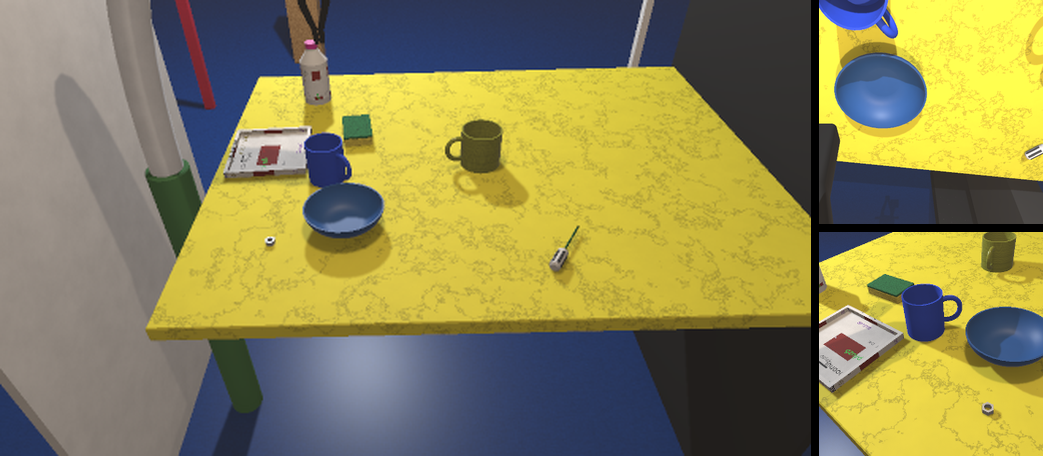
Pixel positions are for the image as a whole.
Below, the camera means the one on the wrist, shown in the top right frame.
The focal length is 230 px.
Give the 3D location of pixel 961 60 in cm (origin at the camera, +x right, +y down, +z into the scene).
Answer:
(5.0, -8.6, 39.3)

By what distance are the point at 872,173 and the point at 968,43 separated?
1.786 m

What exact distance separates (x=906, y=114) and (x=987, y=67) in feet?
0.531

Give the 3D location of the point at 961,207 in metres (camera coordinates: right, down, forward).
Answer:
(0.228, 0.712, 1.772)

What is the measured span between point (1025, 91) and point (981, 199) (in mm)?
1216

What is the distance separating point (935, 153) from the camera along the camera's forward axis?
54.8cm

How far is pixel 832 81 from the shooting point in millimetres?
391

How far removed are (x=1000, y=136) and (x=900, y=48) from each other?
301 millimetres

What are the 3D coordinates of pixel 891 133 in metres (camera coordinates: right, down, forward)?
(-0.084, 0.046, 0.490)

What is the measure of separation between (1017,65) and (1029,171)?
0.340 metres

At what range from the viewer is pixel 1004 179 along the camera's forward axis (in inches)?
51.24

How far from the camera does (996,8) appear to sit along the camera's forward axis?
0.344m

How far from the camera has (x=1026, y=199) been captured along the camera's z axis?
122.5 centimetres

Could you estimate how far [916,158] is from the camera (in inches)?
21.87

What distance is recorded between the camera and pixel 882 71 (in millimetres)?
386

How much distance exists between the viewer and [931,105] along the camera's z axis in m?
0.451

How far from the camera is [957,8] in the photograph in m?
0.337
